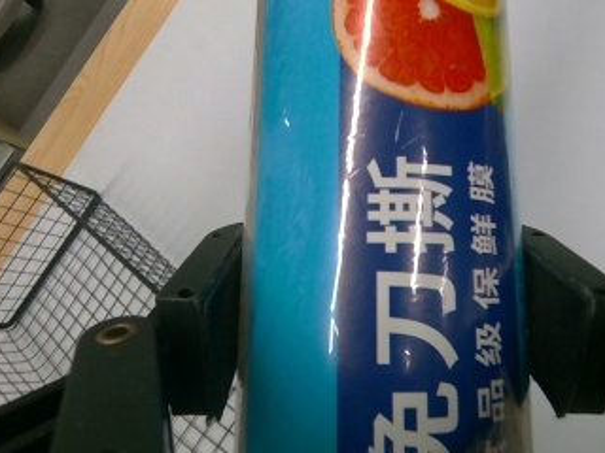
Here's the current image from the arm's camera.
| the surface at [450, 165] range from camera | 67 mm |
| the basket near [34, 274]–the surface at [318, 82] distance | 400 mm |
